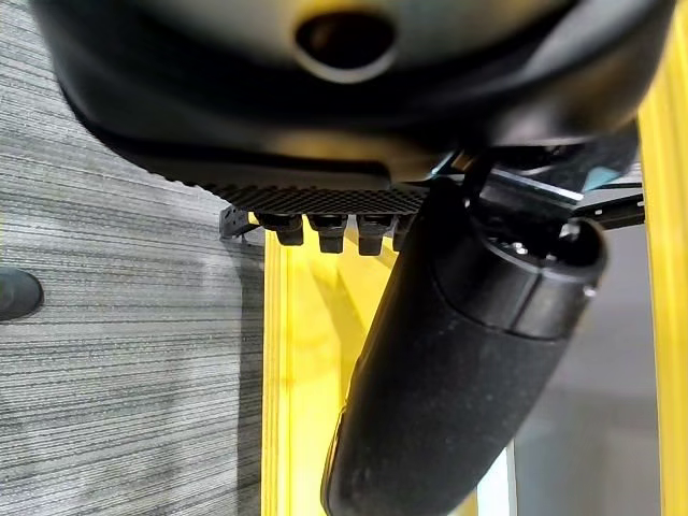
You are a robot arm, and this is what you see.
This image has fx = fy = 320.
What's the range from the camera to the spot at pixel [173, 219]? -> 20.0 in
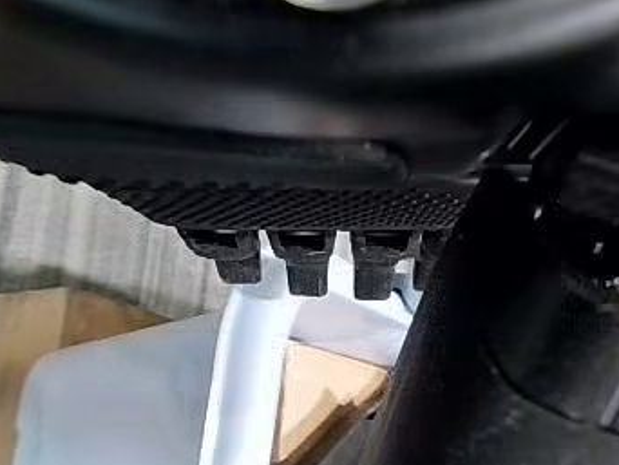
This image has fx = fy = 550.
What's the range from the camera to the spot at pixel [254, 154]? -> 2.5 in
